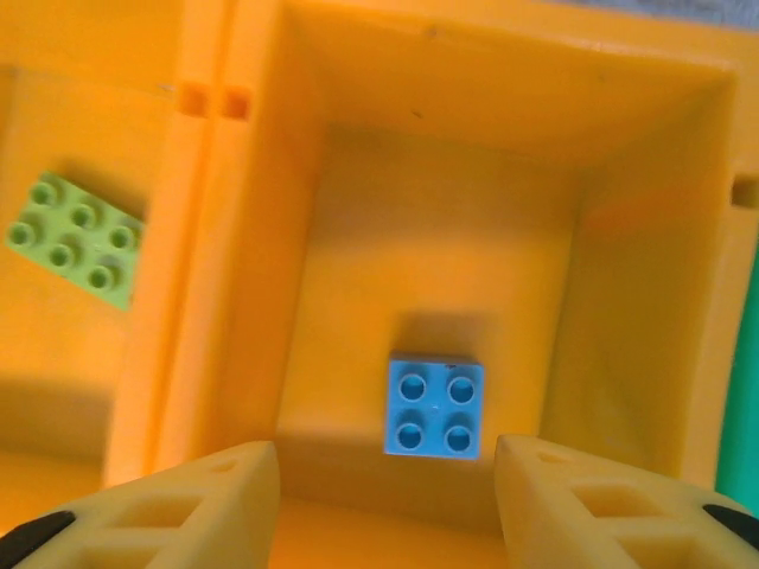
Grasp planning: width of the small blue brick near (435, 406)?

3.1 cm

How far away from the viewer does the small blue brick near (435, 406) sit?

15.4 cm

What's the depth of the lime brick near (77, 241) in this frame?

16.5 cm

